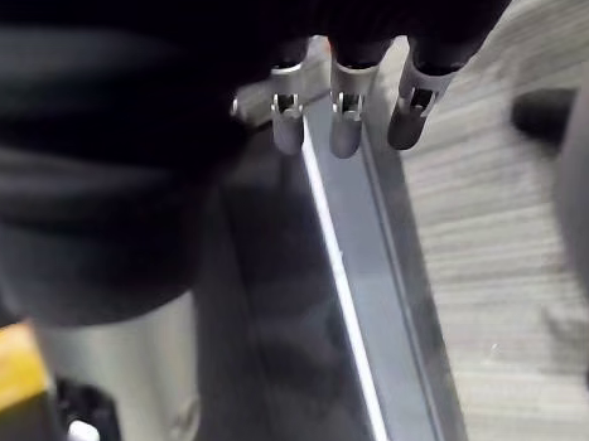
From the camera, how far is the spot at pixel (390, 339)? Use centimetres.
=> About 59.6 centimetres
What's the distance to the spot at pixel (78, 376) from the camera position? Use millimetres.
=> About 119 millimetres
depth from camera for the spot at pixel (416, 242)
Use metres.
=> About 0.635 metres
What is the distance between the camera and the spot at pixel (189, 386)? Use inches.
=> About 5.7 inches
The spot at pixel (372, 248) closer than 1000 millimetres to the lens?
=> Yes
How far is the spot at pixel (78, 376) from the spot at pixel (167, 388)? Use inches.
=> About 1.1 inches
